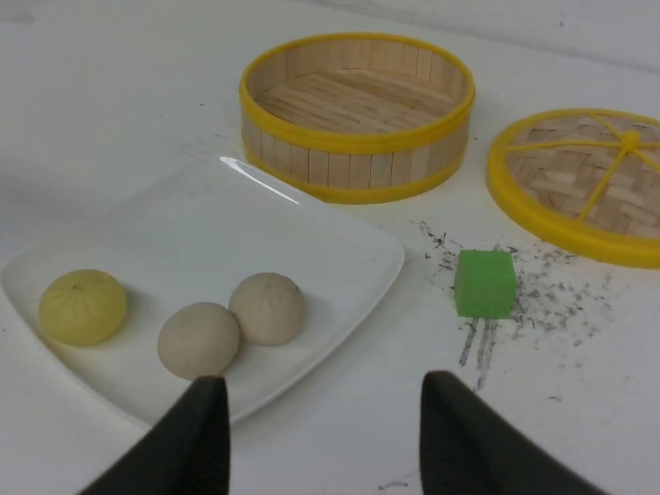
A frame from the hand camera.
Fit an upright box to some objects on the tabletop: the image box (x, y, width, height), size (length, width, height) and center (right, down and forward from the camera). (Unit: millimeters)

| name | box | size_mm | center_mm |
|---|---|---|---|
| green cube | [454, 250, 63, 69] | [38, 31, 33] | [107, 29, 447] |

